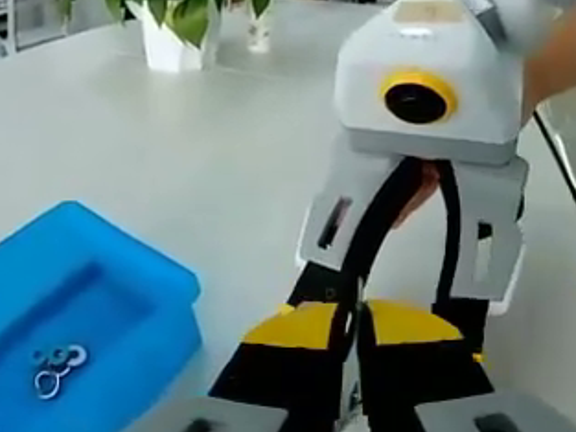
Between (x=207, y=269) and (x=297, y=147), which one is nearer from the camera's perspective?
(x=207, y=269)

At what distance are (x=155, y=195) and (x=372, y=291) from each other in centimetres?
20.2

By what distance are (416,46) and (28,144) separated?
464 millimetres

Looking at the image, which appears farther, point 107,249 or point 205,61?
point 205,61

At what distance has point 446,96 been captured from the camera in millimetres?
119

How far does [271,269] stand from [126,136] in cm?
26.6

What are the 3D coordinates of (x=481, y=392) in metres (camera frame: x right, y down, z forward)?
(0.035, 0.036, 0.063)

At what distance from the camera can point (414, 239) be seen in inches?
11.32

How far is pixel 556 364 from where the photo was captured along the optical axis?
182 millimetres

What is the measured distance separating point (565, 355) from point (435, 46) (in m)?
0.205

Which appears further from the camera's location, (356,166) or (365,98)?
(356,166)

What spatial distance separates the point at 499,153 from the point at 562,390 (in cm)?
15.2

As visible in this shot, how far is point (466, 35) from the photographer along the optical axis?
10.7 cm

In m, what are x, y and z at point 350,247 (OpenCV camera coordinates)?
(0.027, 0.014, 0.167)

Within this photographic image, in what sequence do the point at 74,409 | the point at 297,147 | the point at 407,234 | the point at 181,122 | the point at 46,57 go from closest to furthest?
the point at 74,409
the point at 407,234
the point at 297,147
the point at 181,122
the point at 46,57

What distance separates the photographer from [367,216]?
17.0 centimetres

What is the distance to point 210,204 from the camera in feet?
1.066

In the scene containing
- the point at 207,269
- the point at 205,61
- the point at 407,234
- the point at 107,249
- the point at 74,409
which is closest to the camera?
the point at 74,409

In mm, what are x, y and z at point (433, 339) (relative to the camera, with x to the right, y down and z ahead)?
(34, 32, 89)

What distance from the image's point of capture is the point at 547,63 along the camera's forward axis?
6.79 inches

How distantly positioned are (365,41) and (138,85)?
0.539 metres

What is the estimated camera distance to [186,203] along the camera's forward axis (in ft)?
1.067

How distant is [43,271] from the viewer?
219mm
